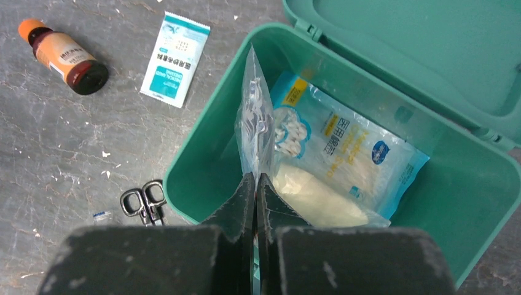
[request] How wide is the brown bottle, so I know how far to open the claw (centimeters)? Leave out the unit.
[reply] 4.1
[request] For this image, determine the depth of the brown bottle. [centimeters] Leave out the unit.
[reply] 28.9
